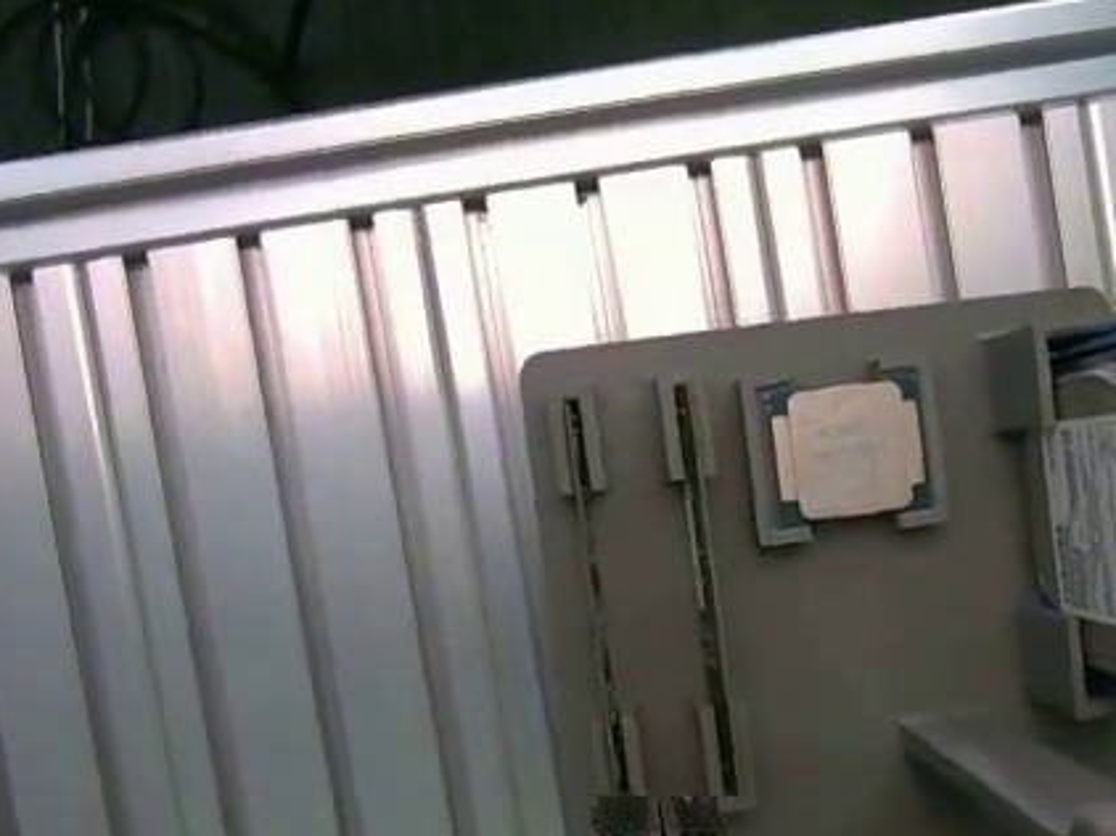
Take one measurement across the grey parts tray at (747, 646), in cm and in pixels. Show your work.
True size: about 17.1 cm
Opposite edges: (546, 640), (1033, 588)
Size in pixels = sqrt((1033 - 546)^2 + (640 - 588)^2) = 490 px
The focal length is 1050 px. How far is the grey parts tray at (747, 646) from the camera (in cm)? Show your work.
Distance = focal length * true size / size in pixels = 1050 * 17.1 / 490 = 36.6 cm
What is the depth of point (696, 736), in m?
0.36
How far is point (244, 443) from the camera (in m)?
0.36
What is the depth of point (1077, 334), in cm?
32.4
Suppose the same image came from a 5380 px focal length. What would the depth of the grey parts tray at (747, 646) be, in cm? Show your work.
Distance = focal length * true size / size in pixels = 5380 * 17.1 / 490 = 187.8 cm
